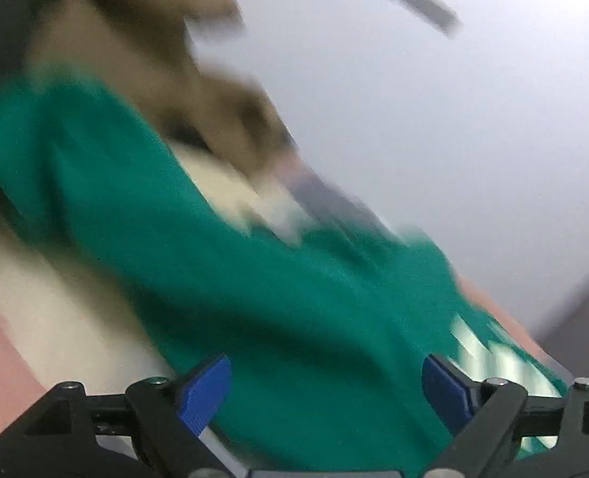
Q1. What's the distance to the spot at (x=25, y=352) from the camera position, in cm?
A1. Depth: 19.3 centimetres.

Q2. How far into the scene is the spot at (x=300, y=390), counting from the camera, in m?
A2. 0.244 metres from the camera.

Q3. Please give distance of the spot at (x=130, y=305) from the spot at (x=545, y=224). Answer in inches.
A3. roughly 68.2 inches

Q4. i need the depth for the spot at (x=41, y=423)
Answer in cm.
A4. Roughly 7.3 centimetres from the viewpoint.

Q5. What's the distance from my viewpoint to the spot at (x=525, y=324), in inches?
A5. That's 66.8 inches.

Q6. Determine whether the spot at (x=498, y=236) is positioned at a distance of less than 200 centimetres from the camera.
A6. Yes.

